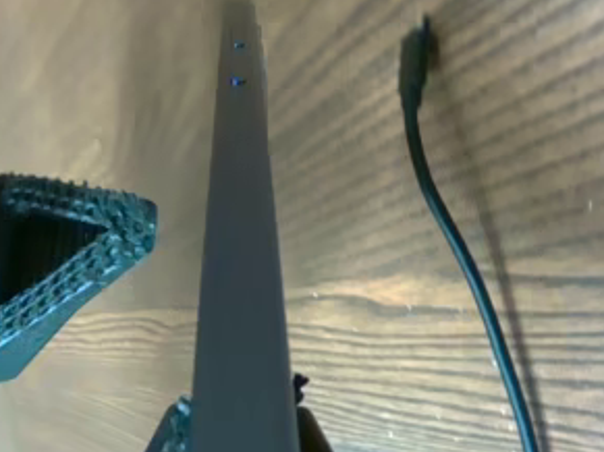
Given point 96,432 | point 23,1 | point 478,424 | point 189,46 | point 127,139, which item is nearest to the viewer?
point 478,424

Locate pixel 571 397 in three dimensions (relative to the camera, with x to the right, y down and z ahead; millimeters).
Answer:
(82, 52, 212)

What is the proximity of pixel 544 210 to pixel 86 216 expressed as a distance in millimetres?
137

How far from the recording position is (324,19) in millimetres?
263

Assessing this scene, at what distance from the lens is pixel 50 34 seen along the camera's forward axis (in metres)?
0.50

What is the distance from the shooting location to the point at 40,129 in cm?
55.3

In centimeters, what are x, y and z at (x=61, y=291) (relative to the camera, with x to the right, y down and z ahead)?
(-7.0, 1.9, 19.2)

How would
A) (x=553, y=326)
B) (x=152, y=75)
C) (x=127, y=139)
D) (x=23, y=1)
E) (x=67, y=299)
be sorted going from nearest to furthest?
(x=67, y=299), (x=553, y=326), (x=152, y=75), (x=127, y=139), (x=23, y=1)

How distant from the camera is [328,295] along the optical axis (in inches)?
11.62

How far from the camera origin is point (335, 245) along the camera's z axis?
28.5cm

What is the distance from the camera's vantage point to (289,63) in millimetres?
285

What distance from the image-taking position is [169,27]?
358 millimetres

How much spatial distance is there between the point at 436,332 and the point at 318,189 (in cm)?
7.7

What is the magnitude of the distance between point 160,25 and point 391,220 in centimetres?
18.9

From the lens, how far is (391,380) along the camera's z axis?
0.901 ft

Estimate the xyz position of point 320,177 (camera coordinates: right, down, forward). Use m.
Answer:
(0.007, -0.021, 0.284)

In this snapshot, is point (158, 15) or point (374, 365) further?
point (158, 15)

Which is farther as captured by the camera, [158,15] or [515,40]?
[158,15]

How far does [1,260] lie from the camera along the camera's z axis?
20.7 centimetres

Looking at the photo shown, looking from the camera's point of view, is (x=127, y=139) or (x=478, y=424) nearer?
(x=478, y=424)

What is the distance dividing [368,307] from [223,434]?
0.677 ft

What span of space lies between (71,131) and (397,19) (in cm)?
33.5

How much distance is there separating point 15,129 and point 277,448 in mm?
613
